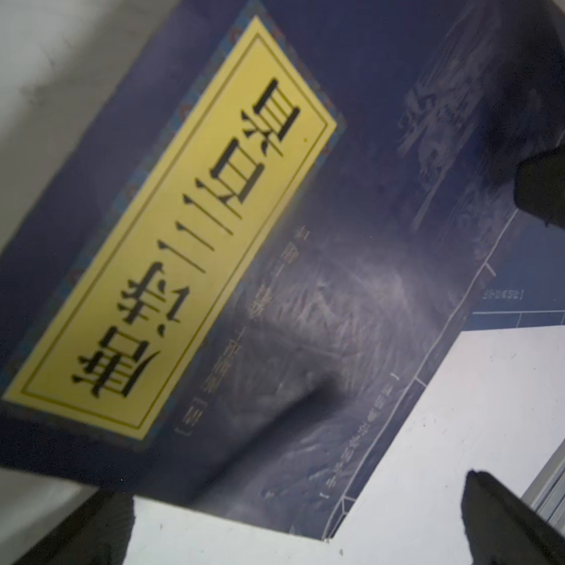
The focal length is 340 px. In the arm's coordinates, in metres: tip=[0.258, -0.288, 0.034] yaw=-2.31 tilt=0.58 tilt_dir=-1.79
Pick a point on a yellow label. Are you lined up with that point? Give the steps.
Yellow label: pixel (112, 354)
Where the gripper would land: (278, 460)
Offset right in the image ≈ -0.042 m
Offset up in the image ≈ 0.042 m
Image right, in the arm's axes = (cos(yaw), sin(yaw)) = (cos(-2.31), sin(-2.31)) = (-0.674, -0.739)
Image up, in the arm's axes = (-sin(yaw), cos(yaw)) = (0.739, -0.674)
Move = offset right × image right + offset up × image up = -0.042 × (-0.674, -0.739) + 0.042 × (0.739, -0.674) = (0.059, 0.003) m
Target = tip + move = (0.258, -0.288) + (0.059, 0.003) = (0.317, -0.285) m
Distance to move = √(0.059² + 0.003²) = 0.059 m
Lined up (within 0.02 m)? 0.059 ≥ 0.02, so no
